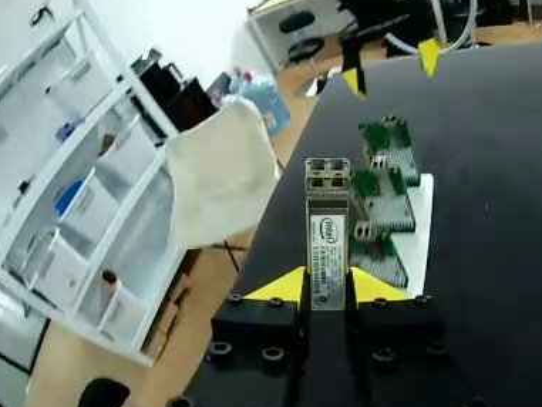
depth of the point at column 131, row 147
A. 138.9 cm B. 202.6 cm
A.
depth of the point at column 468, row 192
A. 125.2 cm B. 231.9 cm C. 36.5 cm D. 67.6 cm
C.
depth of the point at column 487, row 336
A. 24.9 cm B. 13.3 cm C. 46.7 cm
A.
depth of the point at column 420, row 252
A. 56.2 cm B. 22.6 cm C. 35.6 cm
C.
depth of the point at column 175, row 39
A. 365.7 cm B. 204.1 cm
B.
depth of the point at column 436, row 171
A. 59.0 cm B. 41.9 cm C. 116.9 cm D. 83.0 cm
B.
